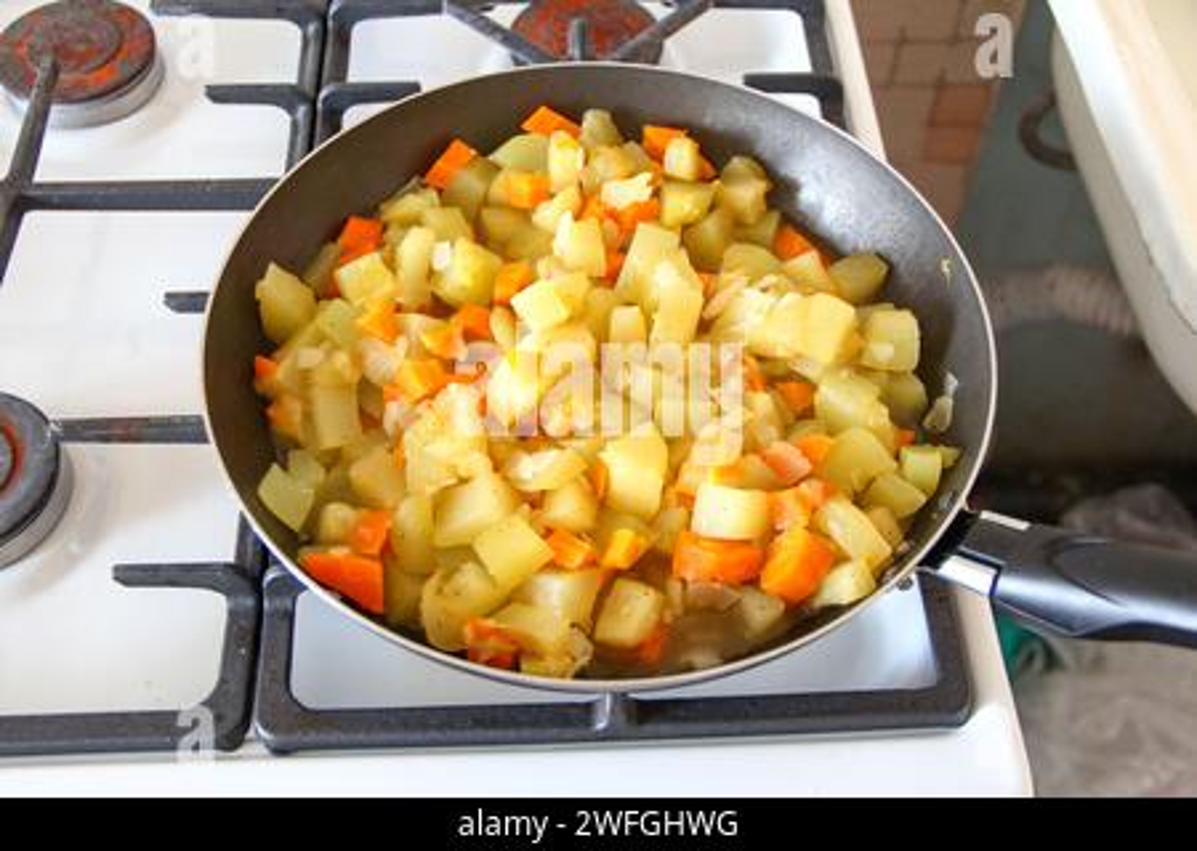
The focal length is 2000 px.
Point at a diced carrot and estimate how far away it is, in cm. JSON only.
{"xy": [716, 559], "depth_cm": 66.9}
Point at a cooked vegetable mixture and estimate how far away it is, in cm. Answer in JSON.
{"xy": [594, 405], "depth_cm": 69.5}
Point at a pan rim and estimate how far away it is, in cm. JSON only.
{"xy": [671, 676], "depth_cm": 63.4}
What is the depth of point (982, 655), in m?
0.673
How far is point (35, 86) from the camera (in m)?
0.782
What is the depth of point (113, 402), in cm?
73.0
